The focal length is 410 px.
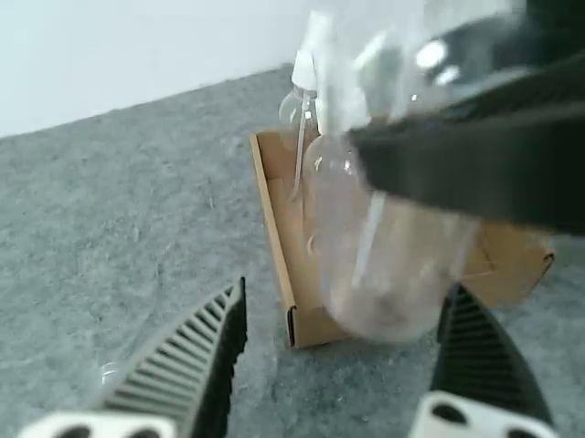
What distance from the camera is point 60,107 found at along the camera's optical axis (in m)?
0.449

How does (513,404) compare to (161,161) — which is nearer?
(513,404)

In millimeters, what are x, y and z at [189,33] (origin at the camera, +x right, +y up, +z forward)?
(-109, 200, 436)

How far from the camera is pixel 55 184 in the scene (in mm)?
374

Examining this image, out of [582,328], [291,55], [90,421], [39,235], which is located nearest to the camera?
[90,421]

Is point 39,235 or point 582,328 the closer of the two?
point 582,328

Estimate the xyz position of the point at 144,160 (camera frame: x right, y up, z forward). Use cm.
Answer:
(-14.0, 6.0, 38.9)

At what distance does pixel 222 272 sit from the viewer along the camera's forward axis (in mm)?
288

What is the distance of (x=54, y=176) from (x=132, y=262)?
0.479 feet

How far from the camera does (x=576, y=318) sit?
247 millimetres

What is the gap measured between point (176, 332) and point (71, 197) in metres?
0.314

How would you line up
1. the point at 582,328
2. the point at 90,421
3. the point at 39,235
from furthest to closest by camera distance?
1. the point at 39,235
2. the point at 582,328
3. the point at 90,421

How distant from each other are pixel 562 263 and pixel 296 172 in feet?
0.639

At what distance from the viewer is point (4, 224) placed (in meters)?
0.343

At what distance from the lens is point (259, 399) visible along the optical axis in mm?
233

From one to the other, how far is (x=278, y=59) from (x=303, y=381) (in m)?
0.385

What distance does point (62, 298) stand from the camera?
0.287 metres

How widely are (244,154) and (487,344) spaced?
32.0 cm

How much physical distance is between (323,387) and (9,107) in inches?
16.80

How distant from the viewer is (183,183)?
0.364m

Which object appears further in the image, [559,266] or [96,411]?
[559,266]

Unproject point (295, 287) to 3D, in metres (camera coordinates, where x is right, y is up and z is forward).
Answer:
(0.002, -0.046, 0.291)

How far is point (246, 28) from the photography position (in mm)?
452
